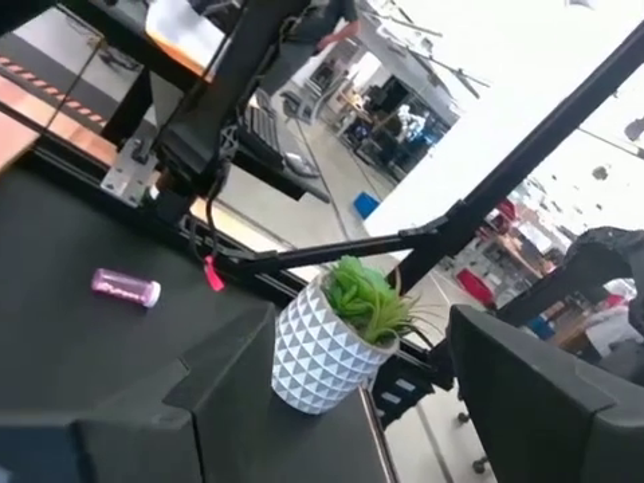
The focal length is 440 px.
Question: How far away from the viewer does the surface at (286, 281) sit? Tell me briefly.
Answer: Looks like 69.6 centimetres.

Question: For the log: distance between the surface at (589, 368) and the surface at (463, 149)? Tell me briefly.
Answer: About 462.2 centimetres.

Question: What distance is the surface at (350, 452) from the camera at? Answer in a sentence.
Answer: The surface at (350, 452) sits about 51.9 centimetres away.

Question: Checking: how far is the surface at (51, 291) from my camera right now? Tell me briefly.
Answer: Around 39.8 centimetres.

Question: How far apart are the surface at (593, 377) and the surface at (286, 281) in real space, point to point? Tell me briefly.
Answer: Just about 63.8 centimetres.

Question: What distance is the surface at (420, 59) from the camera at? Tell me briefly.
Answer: 518.8 centimetres.

